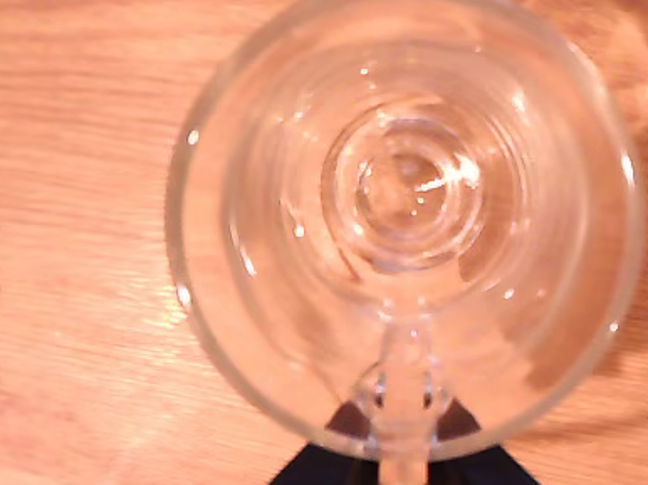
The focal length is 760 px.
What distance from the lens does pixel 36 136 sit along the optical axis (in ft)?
0.75

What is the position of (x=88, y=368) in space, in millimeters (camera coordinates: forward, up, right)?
(234, -38, -70)

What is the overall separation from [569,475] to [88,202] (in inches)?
6.31

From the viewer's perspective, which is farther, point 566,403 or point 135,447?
point 135,447

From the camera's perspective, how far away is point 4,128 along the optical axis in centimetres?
23.0

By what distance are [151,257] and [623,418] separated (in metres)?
0.14

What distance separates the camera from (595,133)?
0.662 feet

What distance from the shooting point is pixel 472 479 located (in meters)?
0.10

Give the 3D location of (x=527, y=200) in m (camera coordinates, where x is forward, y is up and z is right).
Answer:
(0.206, 0.012, 0.056)

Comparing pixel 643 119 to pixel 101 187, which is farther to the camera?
pixel 101 187

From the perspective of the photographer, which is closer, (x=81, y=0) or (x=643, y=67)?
(x=643, y=67)

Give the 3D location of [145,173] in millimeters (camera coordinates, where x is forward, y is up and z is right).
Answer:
(226, 20, -51)

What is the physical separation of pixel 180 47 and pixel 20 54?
46 millimetres

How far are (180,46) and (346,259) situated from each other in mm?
76

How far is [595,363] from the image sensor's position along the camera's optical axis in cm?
21.0

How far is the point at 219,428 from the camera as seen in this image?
0.23 meters

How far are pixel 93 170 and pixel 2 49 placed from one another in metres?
0.04

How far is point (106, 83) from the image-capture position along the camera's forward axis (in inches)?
8.85

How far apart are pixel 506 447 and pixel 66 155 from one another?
0.15 meters

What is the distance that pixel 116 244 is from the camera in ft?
0.75

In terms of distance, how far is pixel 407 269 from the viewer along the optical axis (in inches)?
8.43
